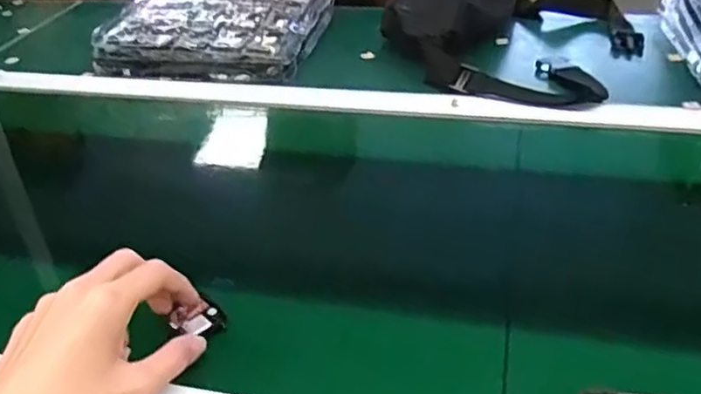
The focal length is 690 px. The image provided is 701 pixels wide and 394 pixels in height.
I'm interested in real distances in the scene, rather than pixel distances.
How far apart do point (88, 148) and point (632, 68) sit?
1.105m

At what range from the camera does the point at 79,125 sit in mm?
1418

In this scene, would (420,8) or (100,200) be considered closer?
(420,8)

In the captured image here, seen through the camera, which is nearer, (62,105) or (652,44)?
(652,44)

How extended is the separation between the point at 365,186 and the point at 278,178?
170 millimetres

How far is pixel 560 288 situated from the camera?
1.467m

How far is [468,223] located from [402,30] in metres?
0.621

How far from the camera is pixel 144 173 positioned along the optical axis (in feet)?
5.568

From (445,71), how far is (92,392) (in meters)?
0.535

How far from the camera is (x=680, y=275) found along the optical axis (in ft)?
4.716

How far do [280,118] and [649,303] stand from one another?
0.849 meters

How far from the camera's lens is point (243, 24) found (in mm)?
878

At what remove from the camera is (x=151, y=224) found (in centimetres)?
178.1

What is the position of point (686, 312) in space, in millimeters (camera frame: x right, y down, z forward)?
(691, 238, 1447)

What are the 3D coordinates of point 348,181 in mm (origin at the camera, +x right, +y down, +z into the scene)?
(-4, -29, 1306)

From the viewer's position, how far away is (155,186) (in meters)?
1.753

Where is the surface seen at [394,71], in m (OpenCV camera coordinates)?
(0.055, -0.159, 0.871)

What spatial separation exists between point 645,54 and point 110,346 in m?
0.736

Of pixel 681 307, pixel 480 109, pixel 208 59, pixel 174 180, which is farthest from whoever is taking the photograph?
pixel 174 180

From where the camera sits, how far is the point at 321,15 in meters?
0.957

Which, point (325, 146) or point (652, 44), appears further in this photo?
point (325, 146)

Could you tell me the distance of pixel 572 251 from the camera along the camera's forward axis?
4.612 ft

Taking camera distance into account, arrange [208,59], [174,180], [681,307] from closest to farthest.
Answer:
[208,59], [681,307], [174,180]
